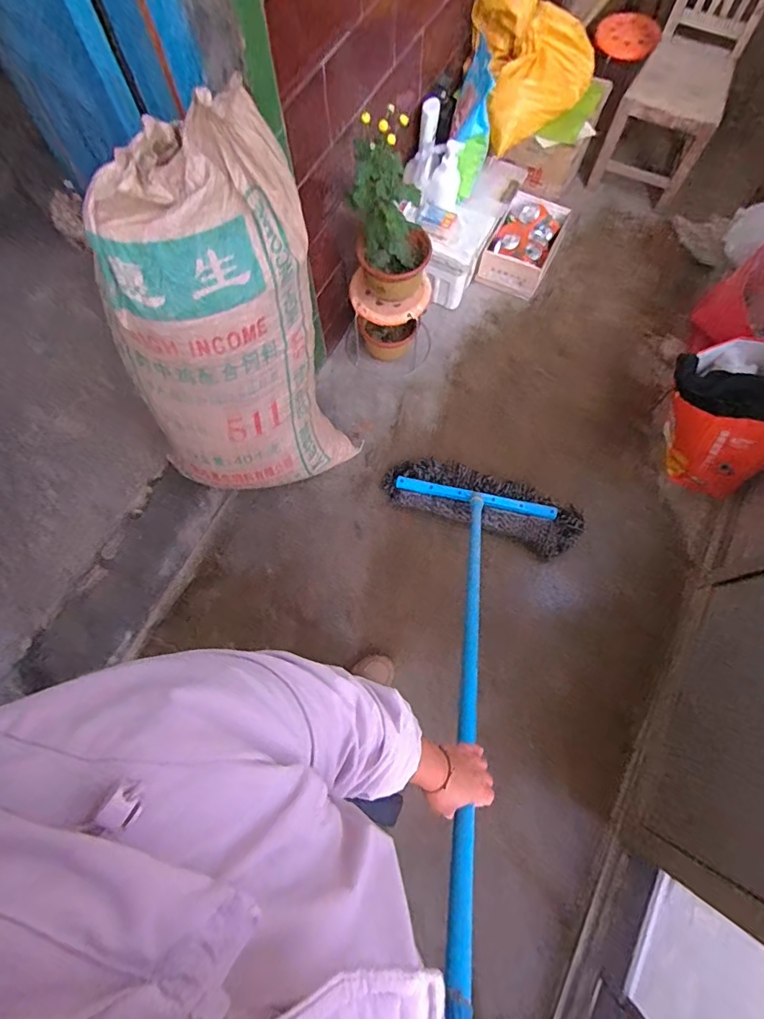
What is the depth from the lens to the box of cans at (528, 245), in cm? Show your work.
Edge pixels: (540, 197), (503, 292)
Actual span parallel to the image plane ≈ 31.7 cm
Apparent span = √((540 − 503)² + (292 − 197)²) = 102 px
Focal length ≈ 480 px
Depth = focal length × actual span ÷ apparent span = 480 × 31.7 ÷ 102 = 149.2 cm
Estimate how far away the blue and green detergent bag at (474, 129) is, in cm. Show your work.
Edge pixels: (480, 35), (468, 198)
Actual span parallel to the image plane ≈ 42.1 cm
Apparent span = √((480 − 468)² + (198 − 35)²) = 163 px
Depth = focal length × actual span ÷ apparent span = 480 × 42.1 ÷ 163 = 124.0 cm
